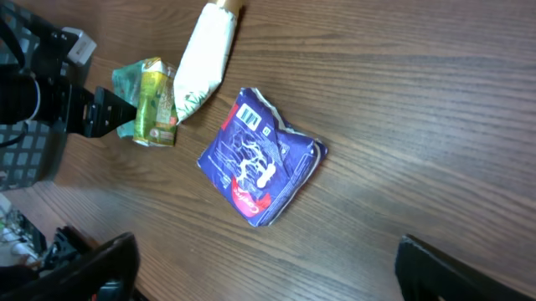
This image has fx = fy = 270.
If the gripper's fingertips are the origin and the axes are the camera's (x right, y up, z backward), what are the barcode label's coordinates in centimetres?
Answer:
(-2.2, 7.7, -23.3)
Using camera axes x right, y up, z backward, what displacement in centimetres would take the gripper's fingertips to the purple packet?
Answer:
(-0.6, 2.0, -21.9)
